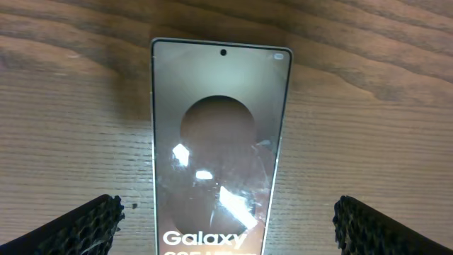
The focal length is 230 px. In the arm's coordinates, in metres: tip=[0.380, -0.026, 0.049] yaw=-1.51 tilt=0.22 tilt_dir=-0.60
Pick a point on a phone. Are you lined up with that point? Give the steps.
Phone: pixel (221, 81)
Going straight down, the gripper lands at: (215, 155)
Offset right in the image ≈ 0.004 m
Offset up in the image ≈ 0.047 m
Image right, in the arm's axes = (cos(yaw), sin(yaw)) = (cos(-1.51), sin(-1.51)) = (0.061, -0.998)
Image up, in the arm's axes = (-sin(yaw), cos(yaw)) = (0.998, 0.061)
Move = offset right * image right + offset up * image up = 0.004 * (0.061, -0.998) + 0.047 * (0.998, 0.061) = (0.047, -0.001) m
Target = tip + move = (0.380, -0.026) + (0.047, -0.001) = (0.427, -0.027) m
Distance to move = sqrt(0.047^2 + (-0.001)^2) = 0.047 m
Lined up (within 0.02 m)? 0.047 >= 0.02, so no
